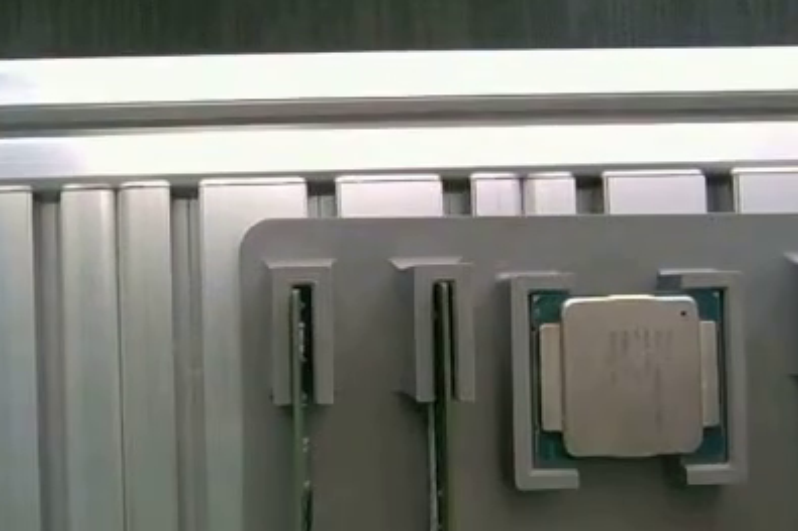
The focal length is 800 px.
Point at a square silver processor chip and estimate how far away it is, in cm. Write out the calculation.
Position in the image: (633, 396)
Endpoints: (629, 295), (634, 454)
Size in the image = √((634 − 629)² + (454 − 295)²) = 159 px
Actual size ≈ 4.3 cm
Distance = focal length × actual size ÷ size in the image = 800 × 4.3 ÷ 159 = 21.6 cm
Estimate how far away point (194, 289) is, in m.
0.233
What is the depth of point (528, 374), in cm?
21.4
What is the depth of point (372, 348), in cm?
22.3
